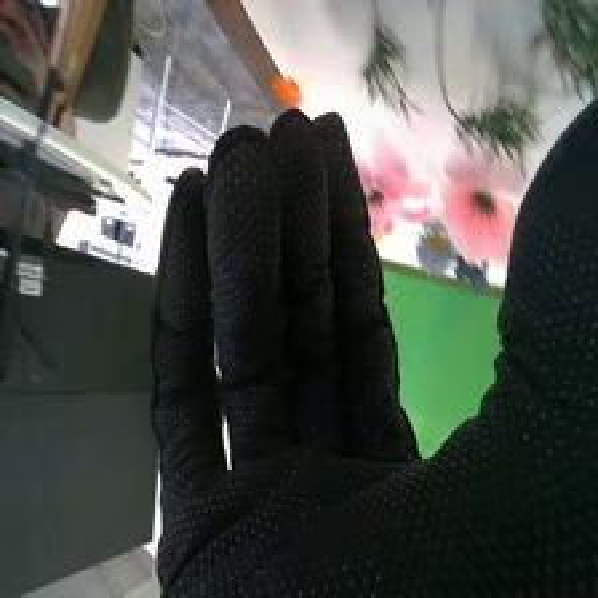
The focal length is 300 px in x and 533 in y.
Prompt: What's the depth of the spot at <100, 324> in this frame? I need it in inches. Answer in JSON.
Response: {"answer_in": 22.8}

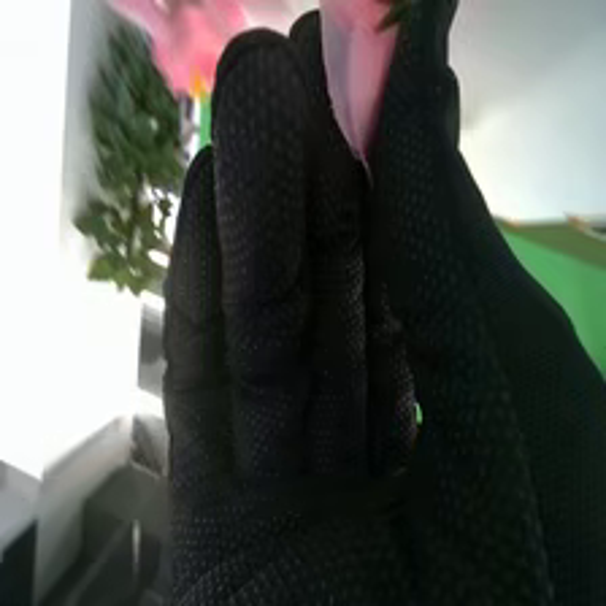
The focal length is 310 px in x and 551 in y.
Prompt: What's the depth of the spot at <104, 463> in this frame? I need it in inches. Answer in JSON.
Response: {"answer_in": 125.5}

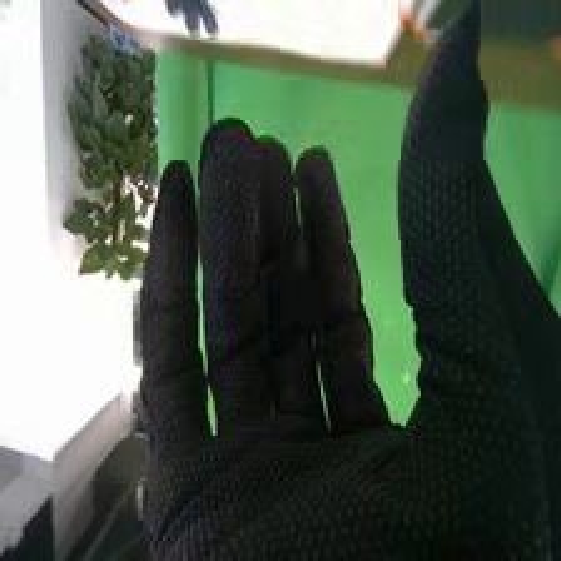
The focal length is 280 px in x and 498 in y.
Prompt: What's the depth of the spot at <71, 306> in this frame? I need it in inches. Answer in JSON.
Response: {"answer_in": 104.0}

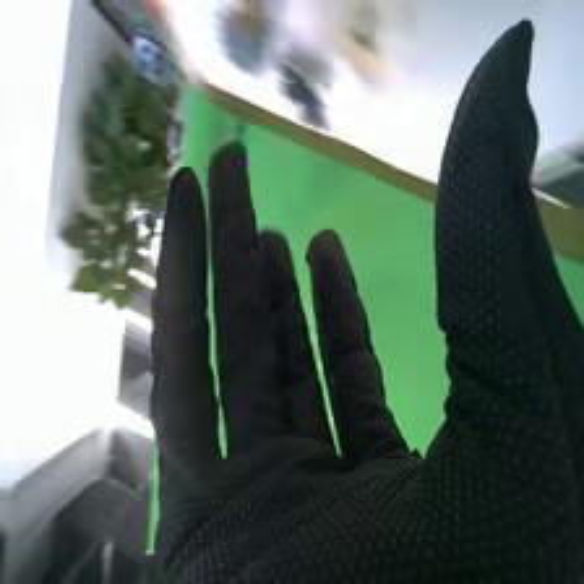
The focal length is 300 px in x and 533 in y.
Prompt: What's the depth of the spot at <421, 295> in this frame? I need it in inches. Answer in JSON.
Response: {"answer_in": 44.8}

